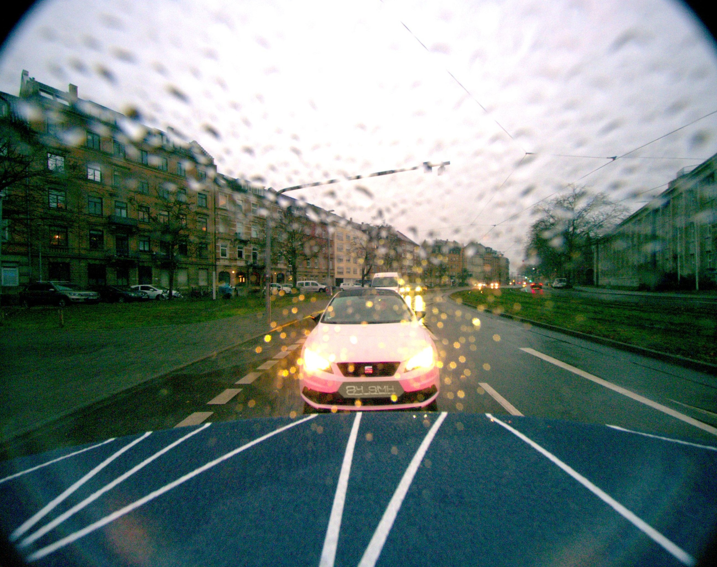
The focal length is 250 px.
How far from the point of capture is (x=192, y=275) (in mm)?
33713

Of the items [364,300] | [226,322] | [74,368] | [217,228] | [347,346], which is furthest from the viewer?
[217,228]

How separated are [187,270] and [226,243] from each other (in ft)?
21.6

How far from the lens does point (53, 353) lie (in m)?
5.94

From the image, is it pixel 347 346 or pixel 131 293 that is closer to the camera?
pixel 347 346

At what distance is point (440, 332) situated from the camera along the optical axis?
8.33 metres

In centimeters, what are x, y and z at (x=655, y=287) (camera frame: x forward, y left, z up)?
(2430, -2852, -13)

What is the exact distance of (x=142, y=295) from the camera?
19.0m

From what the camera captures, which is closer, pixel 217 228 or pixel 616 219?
pixel 217 228

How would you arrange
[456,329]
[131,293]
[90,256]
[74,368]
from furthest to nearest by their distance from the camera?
[90,256], [131,293], [456,329], [74,368]

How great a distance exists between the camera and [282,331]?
9.62 m

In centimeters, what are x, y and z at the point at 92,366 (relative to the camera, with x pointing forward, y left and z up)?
(516, 548, -164)

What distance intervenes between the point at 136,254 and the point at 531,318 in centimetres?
3774

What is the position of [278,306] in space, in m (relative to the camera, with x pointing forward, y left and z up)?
(17.36, 5.63, -1.39)

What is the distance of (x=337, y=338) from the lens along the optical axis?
3.48m

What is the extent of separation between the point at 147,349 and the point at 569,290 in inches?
1766

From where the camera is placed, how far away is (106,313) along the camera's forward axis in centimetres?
1350

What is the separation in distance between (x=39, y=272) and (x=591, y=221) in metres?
71.9

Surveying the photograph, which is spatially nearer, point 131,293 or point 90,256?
point 131,293

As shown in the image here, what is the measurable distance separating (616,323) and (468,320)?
4.65 metres

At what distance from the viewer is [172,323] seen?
10595 mm

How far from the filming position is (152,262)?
3014 cm

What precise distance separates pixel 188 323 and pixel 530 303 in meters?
19.8
